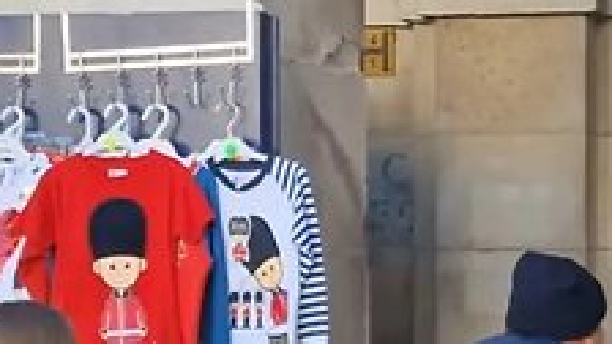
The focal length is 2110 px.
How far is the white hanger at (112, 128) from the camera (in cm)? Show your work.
Edge pixels: (115, 101), (115, 155)
Actual size: about 11.7 cm
Size in the image = 155 - 101 = 54 px
Distance = focal length * actual size / size in the image = 2110 * 11.7 / 54 = 457.2 cm
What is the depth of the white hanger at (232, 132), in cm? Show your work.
Edge pixels: (233, 78), (233, 162)
Actual size: about 17.8 cm
Size in the image = 162 - 78 = 84 px
Distance = focal length * actual size / size in the image = 2110 * 17.8 / 84 = 447.1 cm
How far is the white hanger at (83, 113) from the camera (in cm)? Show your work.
Edge pixels: (77, 76), (91, 144)
Actual size: about 15.1 cm
Size in the image = sqrt((91 - 77)^2 + (144 - 76)^2) = 69 px
Distance = focal length * actual size / size in the image = 2110 * 15.1 / 69 = 461.8 cm
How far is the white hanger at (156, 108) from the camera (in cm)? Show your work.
Edge pixels: (159, 69), (159, 151)
Actual size: about 17.7 cm
Size in the image = 151 - 69 = 82 px
Distance = focal length * actual size / size in the image = 2110 * 17.7 / 82 = 455.5 cm
